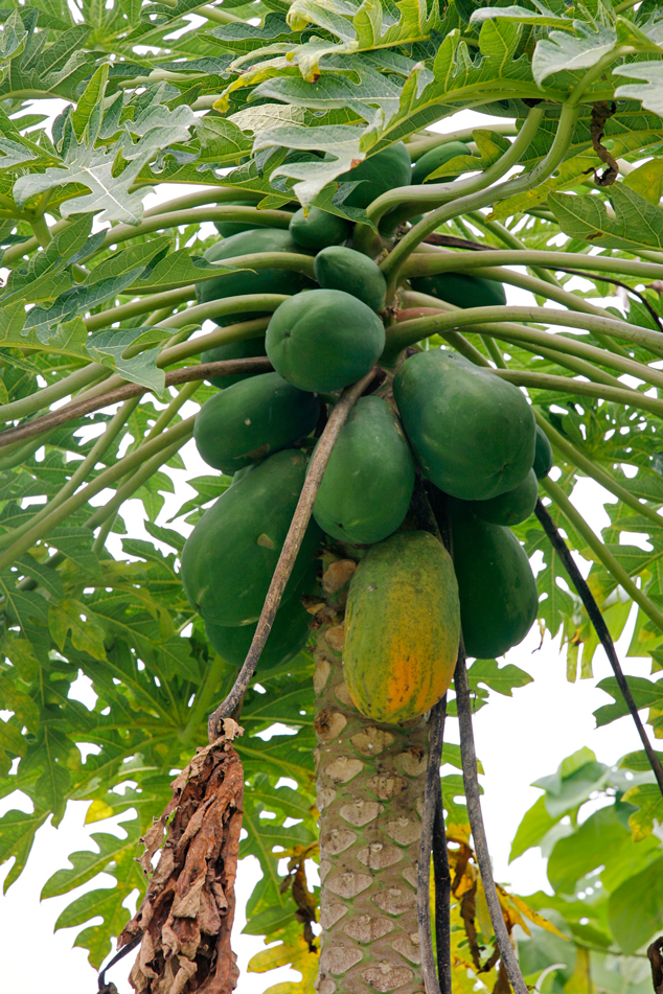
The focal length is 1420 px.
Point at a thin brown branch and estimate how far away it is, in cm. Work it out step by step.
Position in the image: (289, 550)
Opposite edges: (210, 741), (370, 371)
Span in pixels = sqrt((370 - 210)^2 + (741 - 371)^2) = 403 px
Actual span ≈ 40.8 cm
Distance from the camera = focal length * actual span / span in pixels = 1420 * 40.8 / 403 = 143.8 cm
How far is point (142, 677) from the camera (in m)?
2.211
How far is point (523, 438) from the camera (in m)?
1.589
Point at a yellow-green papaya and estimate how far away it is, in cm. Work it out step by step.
Position in the image: (402, 627)
Opposite edges: (389, 721), (412, 533)
Span in pixels = sqrt((412 - 389)^2 + (721 - 533)^2) = 189 px
Actual span ≈ 20.4 cm
Distance from the camera = focal length * actual span / span in pixels = 1420 * 20.4 / 189 = 153.3 cm
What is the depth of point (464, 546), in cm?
170.1
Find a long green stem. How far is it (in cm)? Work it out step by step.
Position in the image: (552, 348)
Opposite edges: (402, 298), (661, 384)
Span in pixels = sqrt((661 - 402)^2 + (384 - 298)^2) = 273 px
Actual span ≈ 33.2 cm
Distance from the camera = focal length * actual span / span in pixels = 1420 * 33.2 / 273 = 172.7 cm
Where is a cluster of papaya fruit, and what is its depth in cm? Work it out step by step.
Position in the image: (361, 469)
Opposite edges: (311, 210), (411, 716)
Span in pixels = sqrt((411 - 311)^2 + (716 - 210)^2) = 516 px
Actual span ≈ 59.6 cm
Distance from the camera = focal length * actual span / span in pixels = 1420 * 59.6 / 516 = 164.0 cm
